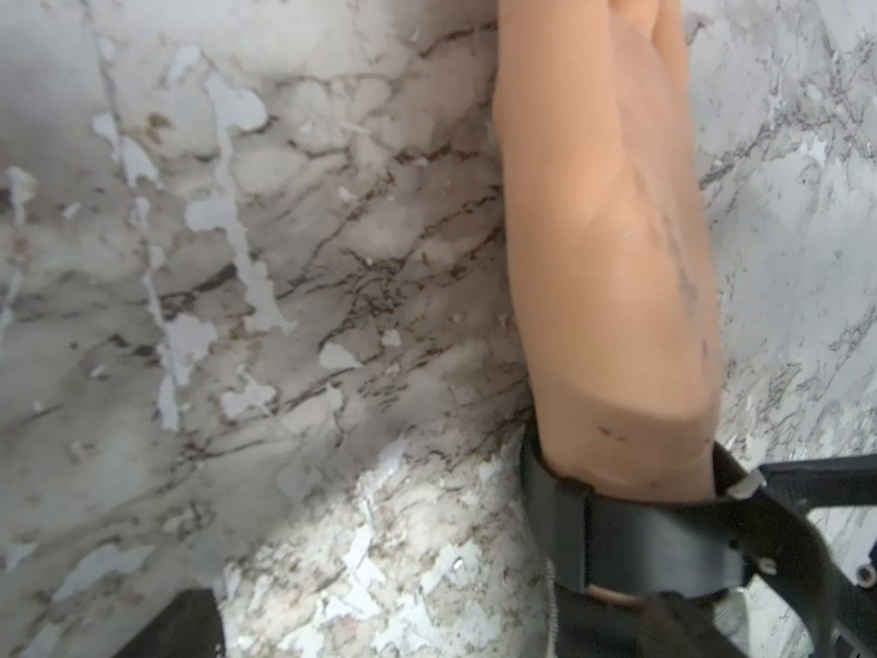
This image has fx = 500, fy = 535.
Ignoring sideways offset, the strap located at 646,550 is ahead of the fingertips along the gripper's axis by 2 cm.
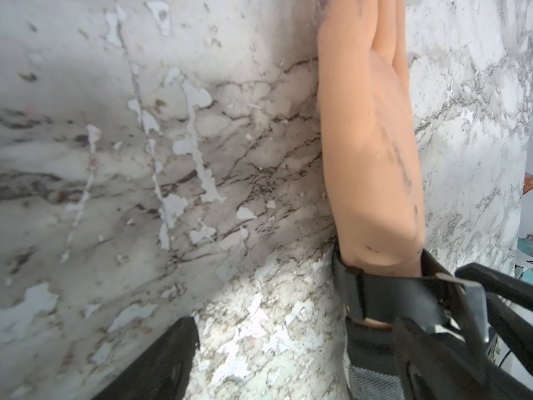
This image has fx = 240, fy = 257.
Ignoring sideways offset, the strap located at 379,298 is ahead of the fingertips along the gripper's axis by 2 cm.
